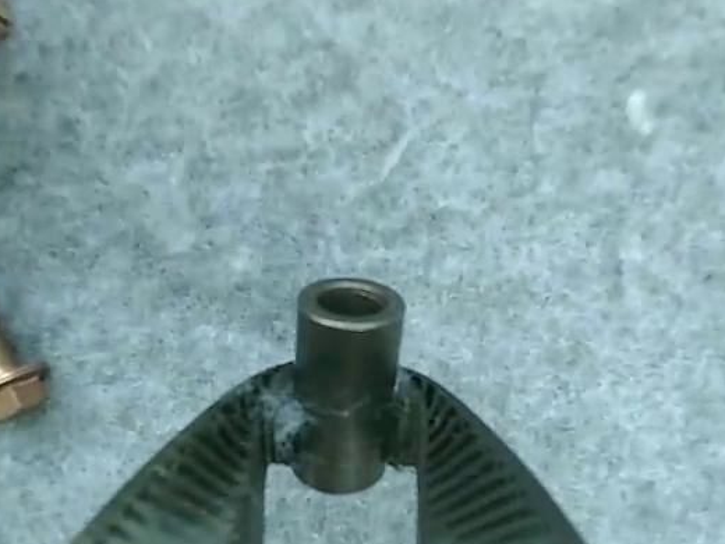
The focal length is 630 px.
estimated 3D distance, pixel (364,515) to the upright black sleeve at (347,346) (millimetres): 73
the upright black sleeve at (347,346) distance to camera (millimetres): 99
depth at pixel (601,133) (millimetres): 137
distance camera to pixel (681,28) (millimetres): 132
